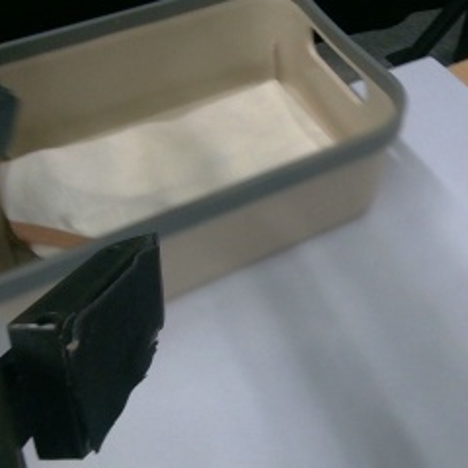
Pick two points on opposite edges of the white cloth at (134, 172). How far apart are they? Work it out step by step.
Real span ~ 22.7 cm
Edges: (6, 212), (310, 119)
Span in pixels = sqrt((310 - 6)**2 + (212 - 119)**2) = 318 px
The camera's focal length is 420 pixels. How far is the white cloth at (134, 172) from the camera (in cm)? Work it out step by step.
Distance = focal length * real span / span in pixels = 420 * 22.7 / 318 = 30.0 cm
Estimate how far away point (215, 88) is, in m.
0.37
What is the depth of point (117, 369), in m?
0.07
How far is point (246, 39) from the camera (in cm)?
35.0
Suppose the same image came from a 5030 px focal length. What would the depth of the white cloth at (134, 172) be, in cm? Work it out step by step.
Distance = focal length * real span / span in pixels = 5030 * 22.7 / 318 = 359.1 cm
